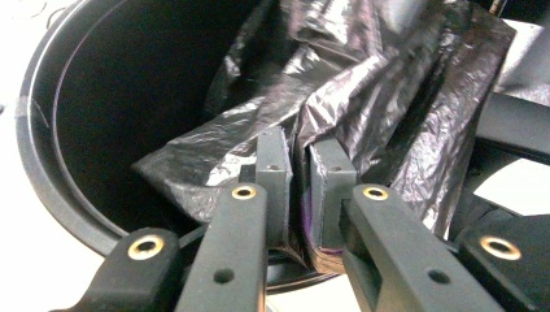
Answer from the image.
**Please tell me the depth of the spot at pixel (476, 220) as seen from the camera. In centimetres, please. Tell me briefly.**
Measured from the camera, the spot at pixel (476, 220) is 43.6 cm away.

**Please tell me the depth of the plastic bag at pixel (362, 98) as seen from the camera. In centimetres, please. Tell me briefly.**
Measured from the camera, the plastic bag at pixel (362, 98) is 12.8 cm away.

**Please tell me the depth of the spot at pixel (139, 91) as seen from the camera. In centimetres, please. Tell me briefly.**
Measured from the camera, the spot at pixel (139, 91) is 24.4 cm away.

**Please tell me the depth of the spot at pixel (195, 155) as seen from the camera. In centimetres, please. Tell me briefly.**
Measured from the camera, the spot at pixel (195, 155) is 15.7 cm away.

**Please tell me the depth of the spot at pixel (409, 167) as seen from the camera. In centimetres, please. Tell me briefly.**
Measured from the camera, the spot at pixel (409, 167) is 13.5 cm away.

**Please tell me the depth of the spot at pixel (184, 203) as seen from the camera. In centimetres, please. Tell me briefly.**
Measured from the camera, the spot at pixel (184, 203) is 13.3 cm away.

